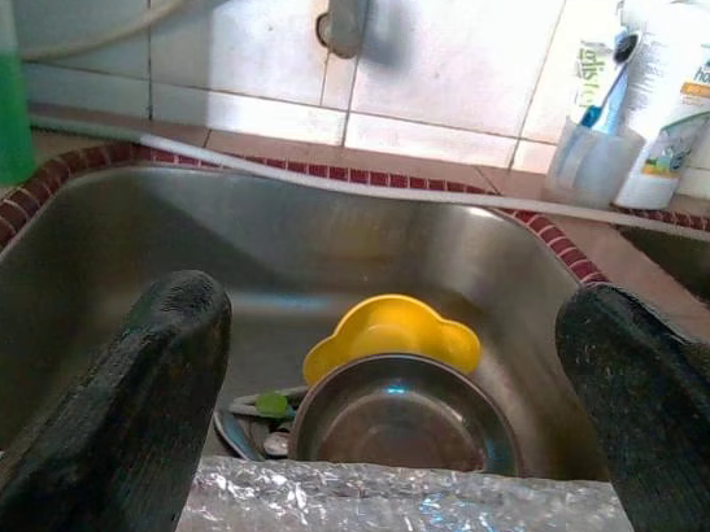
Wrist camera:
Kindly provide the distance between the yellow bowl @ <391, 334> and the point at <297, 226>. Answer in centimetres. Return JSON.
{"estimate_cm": 13.3}

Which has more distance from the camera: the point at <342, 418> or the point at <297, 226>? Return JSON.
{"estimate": "point at <297, 226>"}

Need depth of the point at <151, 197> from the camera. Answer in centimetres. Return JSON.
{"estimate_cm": 44.7}

